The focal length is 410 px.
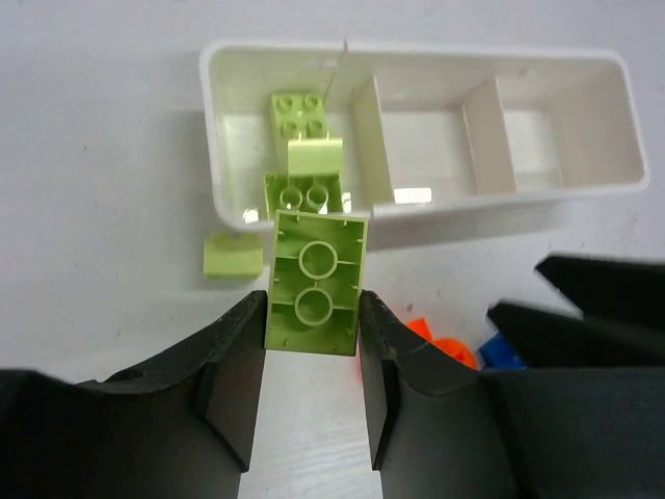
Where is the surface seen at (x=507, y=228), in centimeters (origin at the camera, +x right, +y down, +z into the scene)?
(13.0, -2.0, 30.5)

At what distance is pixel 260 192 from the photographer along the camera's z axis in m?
0.26

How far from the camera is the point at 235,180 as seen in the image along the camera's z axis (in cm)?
25.4

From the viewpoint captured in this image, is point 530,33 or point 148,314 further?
point 530,33

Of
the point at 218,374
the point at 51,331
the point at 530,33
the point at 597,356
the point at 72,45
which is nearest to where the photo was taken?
the point at 218,374

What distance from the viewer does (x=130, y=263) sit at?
0.23m

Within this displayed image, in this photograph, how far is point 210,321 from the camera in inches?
9.51

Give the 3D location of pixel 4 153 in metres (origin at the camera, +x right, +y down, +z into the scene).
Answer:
(-0.184, -0.057, 0.224)

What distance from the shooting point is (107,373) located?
224 mm

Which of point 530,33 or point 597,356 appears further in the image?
point 530,33

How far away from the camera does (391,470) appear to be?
0.240 feet

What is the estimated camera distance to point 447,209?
220 millimetres

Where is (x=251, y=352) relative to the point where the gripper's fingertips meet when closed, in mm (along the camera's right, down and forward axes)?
(-17, 11, -36)

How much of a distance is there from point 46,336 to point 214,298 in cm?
9.0

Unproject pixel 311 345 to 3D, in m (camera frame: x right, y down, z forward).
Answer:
(-0.008, 0.030, 0.136)

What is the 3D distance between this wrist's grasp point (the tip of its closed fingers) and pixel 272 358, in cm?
11.4

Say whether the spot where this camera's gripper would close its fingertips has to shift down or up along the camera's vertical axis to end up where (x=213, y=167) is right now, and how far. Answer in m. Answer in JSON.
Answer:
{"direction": "up", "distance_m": 0.058}

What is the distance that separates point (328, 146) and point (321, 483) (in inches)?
7.99

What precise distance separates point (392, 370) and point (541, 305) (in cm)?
27.0

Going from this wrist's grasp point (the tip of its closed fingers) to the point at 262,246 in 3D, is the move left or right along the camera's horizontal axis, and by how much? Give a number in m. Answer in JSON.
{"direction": "left", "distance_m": 0.034}

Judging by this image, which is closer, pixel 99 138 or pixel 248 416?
pixel 248 416

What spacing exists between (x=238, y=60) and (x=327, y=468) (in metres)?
0.24

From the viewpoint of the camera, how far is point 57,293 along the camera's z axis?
222mm

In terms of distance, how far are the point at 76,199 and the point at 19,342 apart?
83mm

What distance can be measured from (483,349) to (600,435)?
27.0cm

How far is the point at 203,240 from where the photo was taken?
0.25 m

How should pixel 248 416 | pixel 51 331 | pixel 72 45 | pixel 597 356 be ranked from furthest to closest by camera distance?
pixel 72 45
pixel 51 331
pixel 597 356
pixel 248 416
